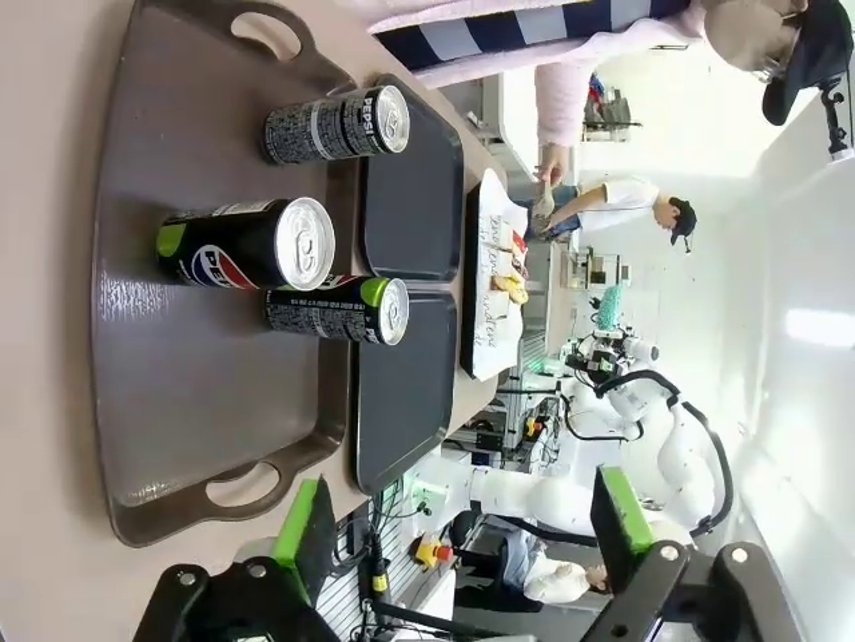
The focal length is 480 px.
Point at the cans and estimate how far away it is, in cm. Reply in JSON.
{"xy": [253, 246], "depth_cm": 26.9}
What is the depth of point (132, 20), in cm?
25.0
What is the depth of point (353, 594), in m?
0.900
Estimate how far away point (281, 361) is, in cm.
46.0
